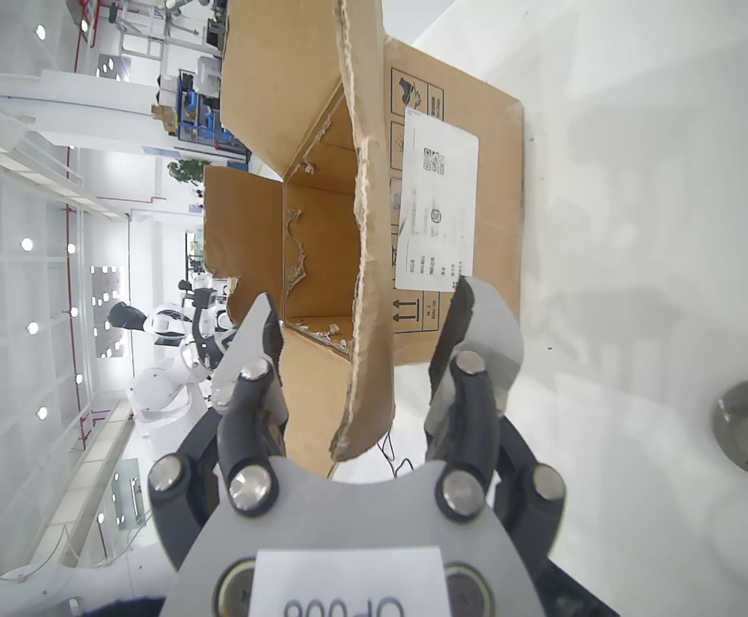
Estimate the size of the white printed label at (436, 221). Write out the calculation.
Actual size: about 12.8 cm
Edges: (432, 290), (443, 121)
Size in pixels = sqrt((443 - 432)^2 + (290 - 121)^2) = 169 px
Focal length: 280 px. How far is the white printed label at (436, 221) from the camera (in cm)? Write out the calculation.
Depth = focal length * actual size / size in pixels = 280 * 12.8 / 169 = 21.2 cm
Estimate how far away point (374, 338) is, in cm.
11.0
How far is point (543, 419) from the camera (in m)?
0.241
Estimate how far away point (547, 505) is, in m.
0.064
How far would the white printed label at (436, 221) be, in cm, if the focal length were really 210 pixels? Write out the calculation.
Depth = focal length * actual size / size in pixels = 210 * 12.8 / 169 = 15.9 cm
